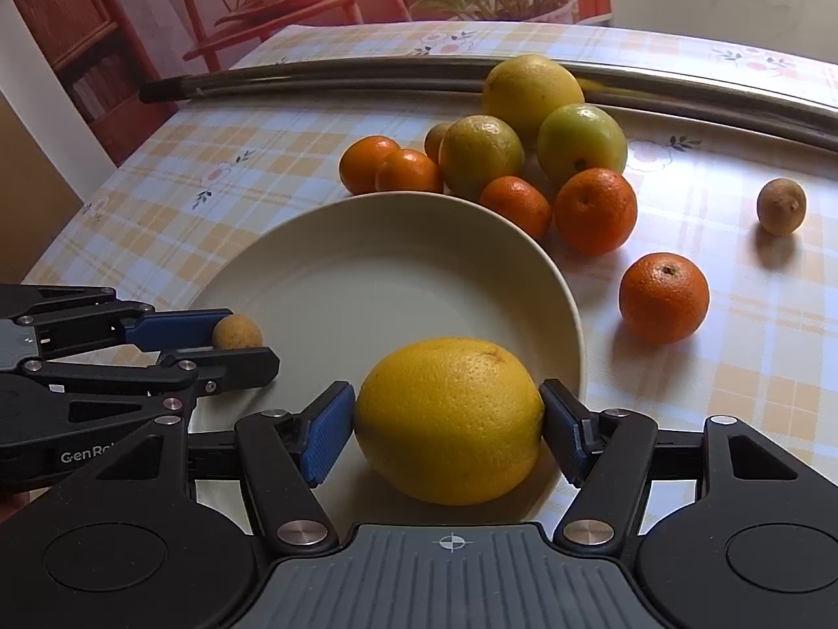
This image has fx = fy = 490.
Q1. Quick one: is the big yellow citrus under 0.032 meters wide? Return a boolean.
A1. False

Q2. distance from camera to the big yellow citrus (m)? Digits only.
A2. 0.114

